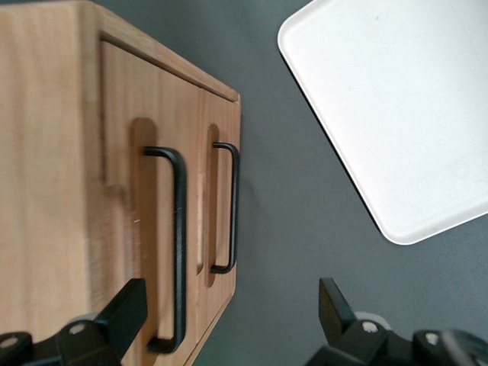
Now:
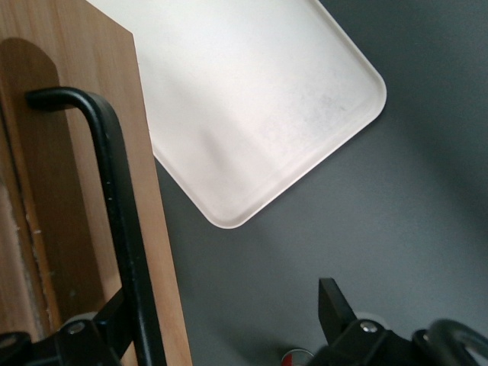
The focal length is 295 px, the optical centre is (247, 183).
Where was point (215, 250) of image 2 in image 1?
[376, 260]
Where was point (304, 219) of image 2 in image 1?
[471, 250]
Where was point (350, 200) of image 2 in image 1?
out of view
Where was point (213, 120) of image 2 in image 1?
[408, 150]
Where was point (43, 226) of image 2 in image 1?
moved
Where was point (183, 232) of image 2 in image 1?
[351, 238]
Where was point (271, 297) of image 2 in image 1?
[418, 311]
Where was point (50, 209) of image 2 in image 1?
moved
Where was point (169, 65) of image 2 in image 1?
[379, 95]
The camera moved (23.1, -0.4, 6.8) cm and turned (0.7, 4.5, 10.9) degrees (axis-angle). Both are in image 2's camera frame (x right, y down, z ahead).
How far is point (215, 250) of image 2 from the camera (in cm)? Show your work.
Match in image 1: (376, 260)
Lens distortion: small
Corrected for the turn = (376, 260) rotated by (-0.7, -4.5, -10.9) degrees = (362, 238)
Parallax in x = 362 - 215 = 147 px
Pixels from centre = 362 - 247 = 115 px
Depth = (focal length * move right - pixels from centre * move ahead) / parallax = (295 * 23.1 - 115 * 6.8) / 147 = (6814.5 - 782) / 147 = 6032.5 / 147 = 41.0 cm
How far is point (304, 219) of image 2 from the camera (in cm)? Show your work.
Match in image 1: (471, 250)
Lens distortion: small
Corrected for the turn = (471, 250) rotated by (-0.7, -4.5, -10.9) degrees = (445, 211)
Parallax in x = 445 - 304 = 141 px
Pixels from centre = 445 - 247 = 198 px
Depth = (focal length * move right - pixels from centre * move ahead) / parallax = (295 * 23.1 - 198 * 6.8) / 141 = (6814.5 - 1346.4) / 141 = 5468.1 / 141 = 38.8 cm
